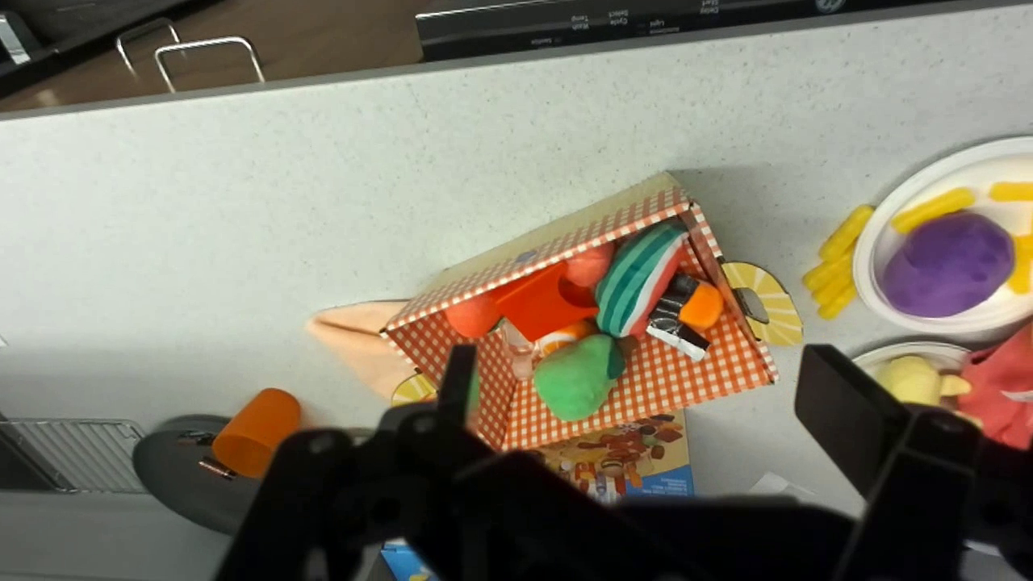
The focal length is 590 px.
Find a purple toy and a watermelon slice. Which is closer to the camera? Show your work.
Purple toy: at (949, 265), depth ≈ 41.7 cm
Watermelon slice: at (638, 278), depth ≈ 46.3 cm
Depths: 41.7 < 46.3
Closer to the camera: purple toy
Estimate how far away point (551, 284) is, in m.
0.475
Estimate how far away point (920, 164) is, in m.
0.436
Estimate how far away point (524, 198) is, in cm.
50.1
